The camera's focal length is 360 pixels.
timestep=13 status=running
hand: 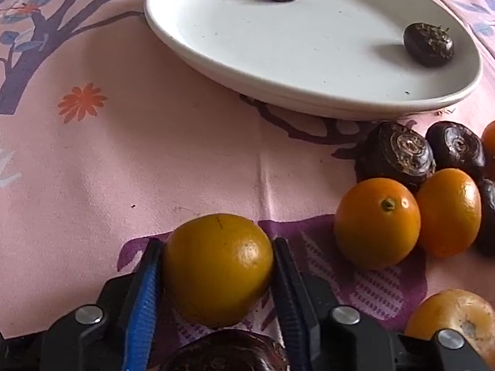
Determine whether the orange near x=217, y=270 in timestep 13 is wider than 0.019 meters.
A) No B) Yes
B) Yes
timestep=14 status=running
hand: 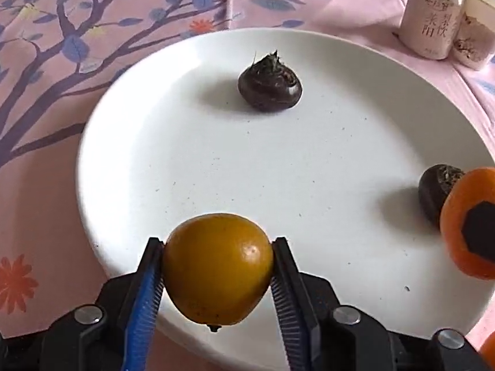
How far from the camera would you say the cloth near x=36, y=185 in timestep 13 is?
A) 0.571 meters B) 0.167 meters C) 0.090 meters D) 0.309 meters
B) 0.167 meters
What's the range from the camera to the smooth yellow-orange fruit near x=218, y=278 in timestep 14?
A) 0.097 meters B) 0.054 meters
A) 0.097 meters
